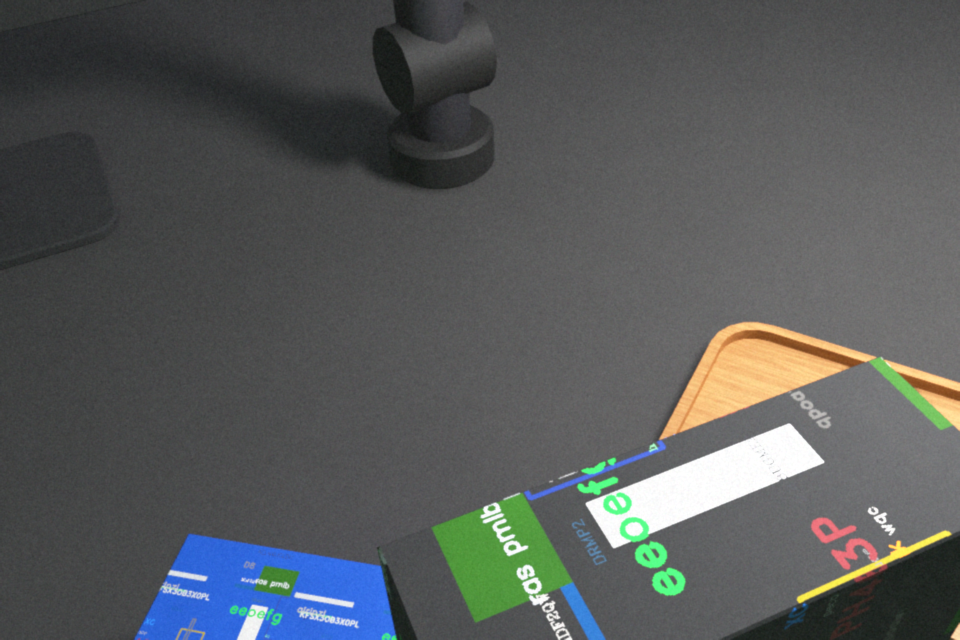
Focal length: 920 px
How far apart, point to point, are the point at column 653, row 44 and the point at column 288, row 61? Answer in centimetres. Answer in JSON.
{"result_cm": 36.7}
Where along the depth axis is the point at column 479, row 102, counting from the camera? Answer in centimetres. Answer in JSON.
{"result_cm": 85.3}
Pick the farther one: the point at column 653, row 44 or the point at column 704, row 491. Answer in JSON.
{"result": "point at column 653, row 44"}
